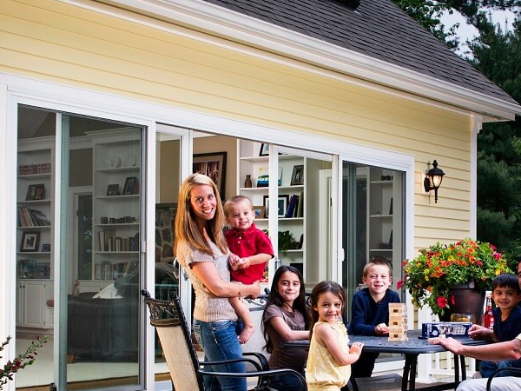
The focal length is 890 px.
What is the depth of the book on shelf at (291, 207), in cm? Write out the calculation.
Edge pixels: (294, 194), (291, 218)
True size ≈ 23.2 cm
Size in pixels = √((294 − 291)² + (218 − 194)²) = 24 px
Distance from the camera = focal length × true size ÷ size in pixels = 890 × 23.2 ÷ 24 = 860.3 cm
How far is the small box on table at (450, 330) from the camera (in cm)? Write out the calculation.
Edge pixels: (421, 329), (471, 326)
True size ≈ 27.9 cm
Size in pixels = √((471 − 421)² + (329 − 326)²) = 50 px
Distance from the camera = focal length × true size ÷ size in pixels = 890 × 27.9 ÷ 50 = 496.6 cm
